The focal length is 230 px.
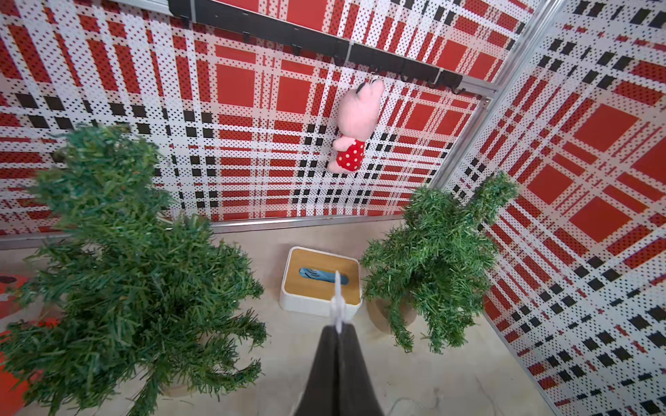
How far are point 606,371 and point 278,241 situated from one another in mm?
793

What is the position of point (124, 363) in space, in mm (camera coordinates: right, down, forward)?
(-196, 136, 215)

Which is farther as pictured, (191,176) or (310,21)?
(191,176)

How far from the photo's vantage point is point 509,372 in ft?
1.831

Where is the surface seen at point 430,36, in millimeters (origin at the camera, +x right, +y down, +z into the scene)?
(208, -349, 516)

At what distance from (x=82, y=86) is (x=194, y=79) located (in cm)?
16.6

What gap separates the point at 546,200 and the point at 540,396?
0.431 metres

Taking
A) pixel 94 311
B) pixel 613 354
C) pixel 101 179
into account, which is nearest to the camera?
pixel 101 179

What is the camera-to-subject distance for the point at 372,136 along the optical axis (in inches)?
25.84

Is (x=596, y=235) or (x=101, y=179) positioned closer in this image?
(x=101, y=179)

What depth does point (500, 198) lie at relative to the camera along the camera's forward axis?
33.9 cm

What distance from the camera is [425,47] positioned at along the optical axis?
1.735 ft

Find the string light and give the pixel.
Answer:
[338, 306]

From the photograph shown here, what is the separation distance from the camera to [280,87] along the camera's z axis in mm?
489

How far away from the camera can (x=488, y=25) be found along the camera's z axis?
1.780ft

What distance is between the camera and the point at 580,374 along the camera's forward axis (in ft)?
1.767

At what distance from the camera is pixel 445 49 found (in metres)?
0.546

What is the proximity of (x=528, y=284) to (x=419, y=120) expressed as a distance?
0.509 metres
